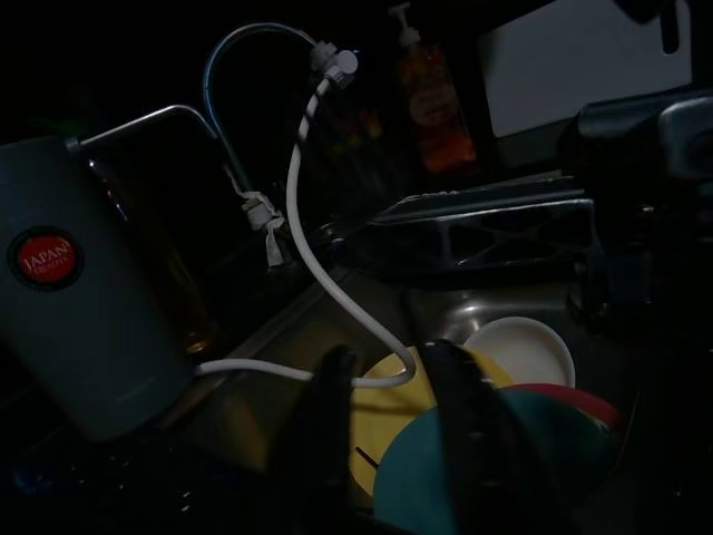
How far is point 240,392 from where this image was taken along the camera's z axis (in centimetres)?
45.0

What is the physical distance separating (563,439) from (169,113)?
0.45 m

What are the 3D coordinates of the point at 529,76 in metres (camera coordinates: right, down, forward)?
(0.290, -0.329, 0.765)

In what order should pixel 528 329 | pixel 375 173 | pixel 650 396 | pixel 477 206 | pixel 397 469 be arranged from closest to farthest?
pixel 477 206 < pixel 650 396 < pixel 397 469 < pixel 528 329 < pixel 375 173

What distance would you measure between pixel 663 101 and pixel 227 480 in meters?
0.28

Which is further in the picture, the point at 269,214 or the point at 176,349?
the point at 269,214

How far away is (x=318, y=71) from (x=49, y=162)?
0.33 m

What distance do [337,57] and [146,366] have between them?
1.305ft

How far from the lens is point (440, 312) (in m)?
0.66

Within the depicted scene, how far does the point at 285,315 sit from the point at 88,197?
0.791ft

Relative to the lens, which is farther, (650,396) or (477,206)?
(650,396)

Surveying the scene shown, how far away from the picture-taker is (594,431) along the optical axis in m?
0.40

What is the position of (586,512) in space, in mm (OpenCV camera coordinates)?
(95, 103, 188)

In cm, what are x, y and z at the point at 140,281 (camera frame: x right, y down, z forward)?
(-19.0, 1.1, 38.7)

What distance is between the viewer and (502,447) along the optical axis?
7.5cm

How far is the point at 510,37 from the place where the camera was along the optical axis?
0.77m

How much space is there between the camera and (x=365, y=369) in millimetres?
598

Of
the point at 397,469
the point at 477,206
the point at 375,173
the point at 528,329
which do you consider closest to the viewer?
the point at 477,206

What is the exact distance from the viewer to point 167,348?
1.306 ft

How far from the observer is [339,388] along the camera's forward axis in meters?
0.09

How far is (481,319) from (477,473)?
615mm

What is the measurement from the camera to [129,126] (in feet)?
1.22
